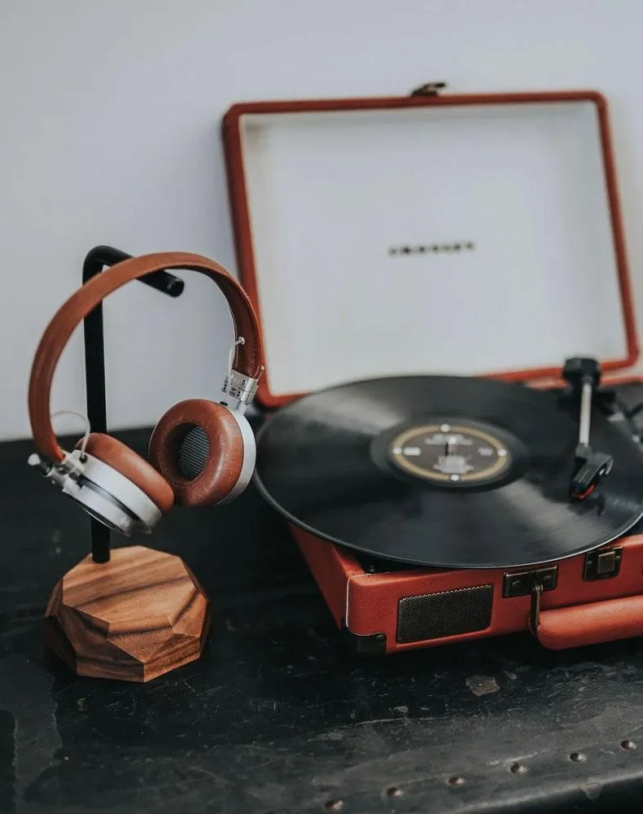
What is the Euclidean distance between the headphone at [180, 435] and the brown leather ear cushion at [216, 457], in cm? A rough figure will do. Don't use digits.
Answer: four centimetres
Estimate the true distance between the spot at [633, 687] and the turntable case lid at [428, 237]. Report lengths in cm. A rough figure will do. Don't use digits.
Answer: fifty-one centimetres
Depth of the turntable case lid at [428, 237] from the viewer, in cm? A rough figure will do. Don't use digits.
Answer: one hundred thirty-one centimetres
